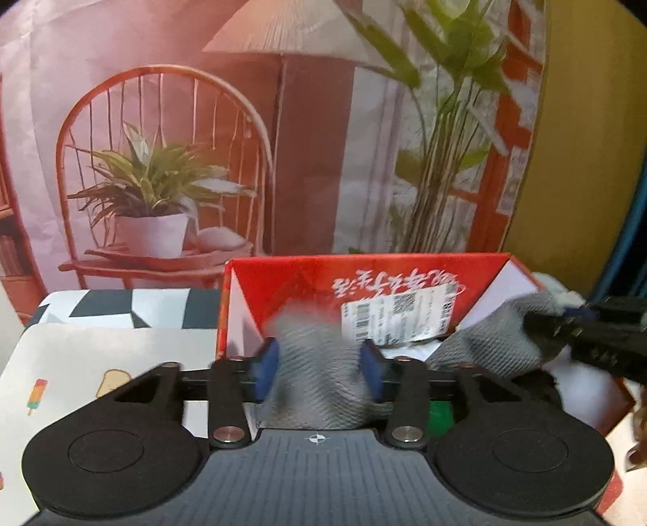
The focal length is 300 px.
> What's the additional depth of the spot at (178,111) compared with the spot at (364,481)? Measure in cm. Leave out the unit.
31.4
> Distance of the patterned white tabletop at (101,347) from the lens? Measure in cm. Leave out the unit.
28.7
> The spot at (146,94) is it farther from camera than the spot at (244,209)?
No
> How far is the spot at (306,125) from where the picture was taken? Measure in cm. Leave out the unit.
41.2
> Please tell me the depth of the spot at (217,185) as seen from the camera. Measure in cm. Leave out the unit.
44.2
> Find the depth of the spot at (527,96). Measure in cm. Leave out the unit.
39.8
> Length of the straight line joining the spot at (244,209) and the patterned white tabletop at (101,347)? Measure in cm. Leave out the unit.
30.5
